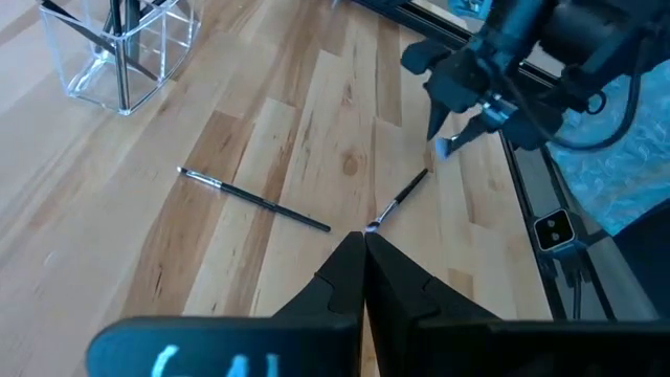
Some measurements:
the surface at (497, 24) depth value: 0.323 meters
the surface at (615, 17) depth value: 0.266 meters
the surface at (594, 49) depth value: 0.277 meters
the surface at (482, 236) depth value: 0.390 meters
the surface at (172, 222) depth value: 0.262 meters
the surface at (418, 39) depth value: 0.631 meters
